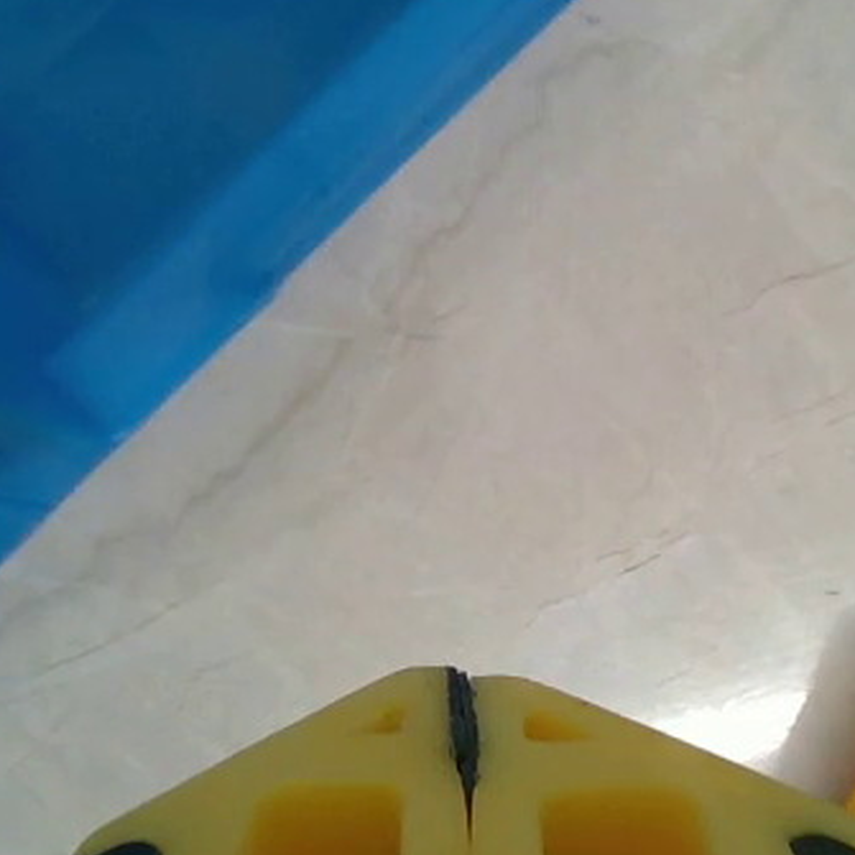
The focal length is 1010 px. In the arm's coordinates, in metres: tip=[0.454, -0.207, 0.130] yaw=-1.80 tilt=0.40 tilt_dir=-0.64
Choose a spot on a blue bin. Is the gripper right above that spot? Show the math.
Blue bin: at (49, 31)
Where the gripper would land: (375, 482)
Error right in the picture: about -0.056 m
Error up in the picture: about 0.083 m
Picture right, in the arm's axes = (cos(yaw), sin(yaw)) = (cos(-1.80), sin(-1.80)) = (-0.227, -0.974)
Picture up, in the arm's axes = (-sin(yaw), cos(yaw)) = (0.974, -0.227)
Move = error right * picture right + error up * picture up = -0.056 * (-0.227, -0.974) + 0.083 * (0.974, -0.227) = (0.094, 0.036) m
New position = tip + move = (0.454, -0.207) + (0.094, 0.036) = (0.548, -0.171) m
Length of the move = sqrt(0.094^2 + 0.036^2) = 0.101 m
Lined up (within 0.02 m)? 0.101 >= 0.02, so no
